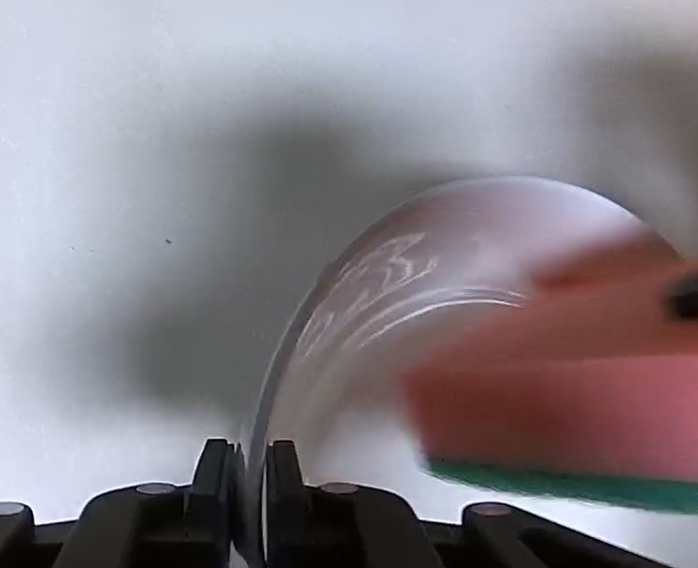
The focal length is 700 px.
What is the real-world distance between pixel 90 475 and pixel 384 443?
3.36 inches

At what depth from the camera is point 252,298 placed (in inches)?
8.74

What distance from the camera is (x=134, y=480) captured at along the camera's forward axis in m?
0.191

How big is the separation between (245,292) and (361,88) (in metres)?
0.097

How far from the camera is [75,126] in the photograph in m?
0.222

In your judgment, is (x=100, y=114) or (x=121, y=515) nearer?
(x=121, y=515)

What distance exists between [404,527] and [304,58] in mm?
210

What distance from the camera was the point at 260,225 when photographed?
23.1cm

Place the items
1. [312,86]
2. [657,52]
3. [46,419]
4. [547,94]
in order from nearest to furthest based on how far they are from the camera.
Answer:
[46,419]
[312,86]
[547,94]
[657,52]

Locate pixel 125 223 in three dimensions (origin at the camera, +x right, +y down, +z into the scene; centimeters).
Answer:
(-7.2, -2.0, 21.7)

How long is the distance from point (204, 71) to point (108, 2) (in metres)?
0.050

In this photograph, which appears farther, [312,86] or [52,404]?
[312,86]

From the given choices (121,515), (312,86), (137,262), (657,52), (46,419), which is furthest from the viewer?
(657,52)

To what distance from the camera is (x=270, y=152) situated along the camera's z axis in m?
0.242

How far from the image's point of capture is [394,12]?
0.930 ft

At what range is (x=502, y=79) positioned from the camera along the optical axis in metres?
0.289

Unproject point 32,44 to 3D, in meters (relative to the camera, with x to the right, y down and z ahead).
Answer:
(-0.114, -0.089, 0.227)

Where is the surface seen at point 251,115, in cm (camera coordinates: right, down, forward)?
(-3.4, -6.1, 24.4)

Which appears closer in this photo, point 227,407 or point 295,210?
point 227,407

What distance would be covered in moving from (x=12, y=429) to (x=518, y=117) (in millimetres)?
227

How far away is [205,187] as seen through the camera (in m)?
0.229

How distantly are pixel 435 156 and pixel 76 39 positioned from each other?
0.467ft

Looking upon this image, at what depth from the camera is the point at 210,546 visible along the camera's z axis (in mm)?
94
